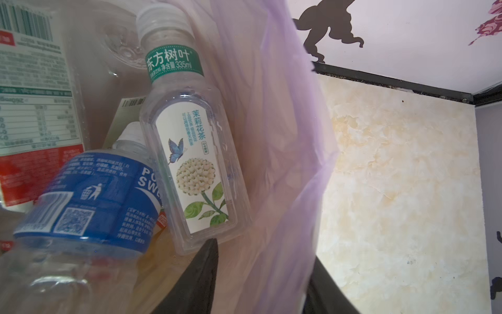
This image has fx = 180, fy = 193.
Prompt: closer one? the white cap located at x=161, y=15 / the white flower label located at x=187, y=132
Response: the white flower label

